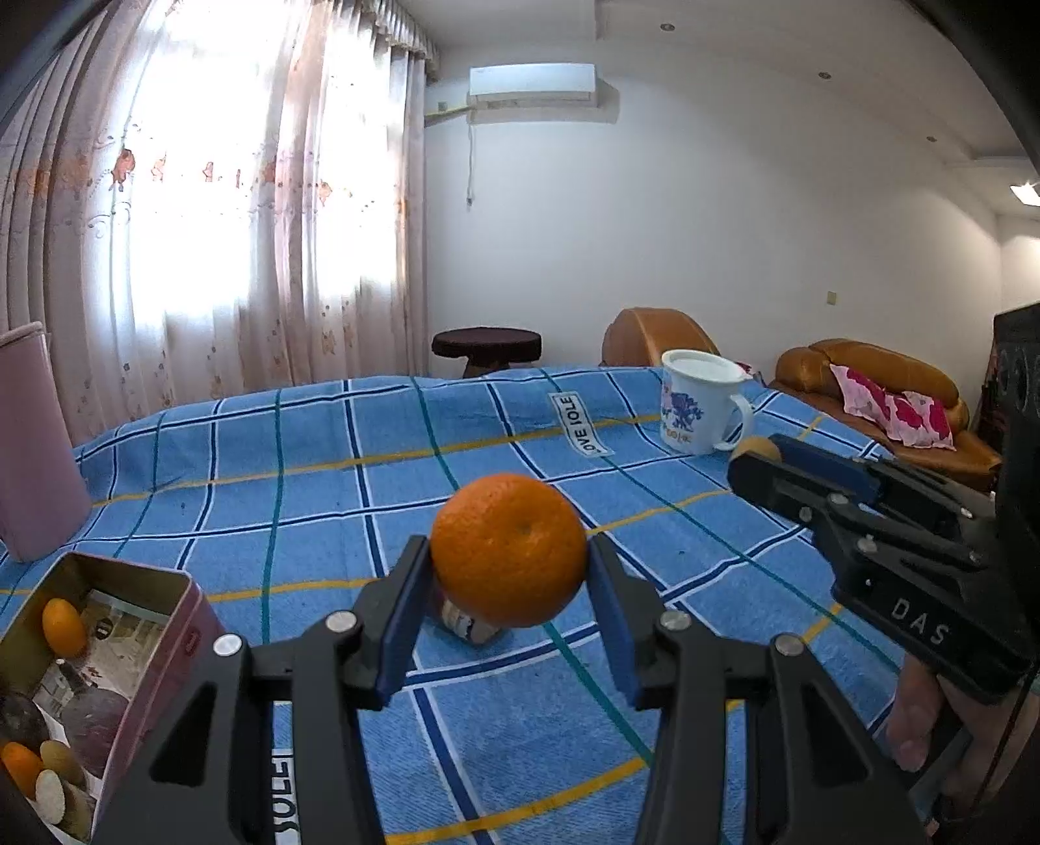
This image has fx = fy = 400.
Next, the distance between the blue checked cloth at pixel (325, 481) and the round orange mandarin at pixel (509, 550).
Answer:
About 280mm apart.
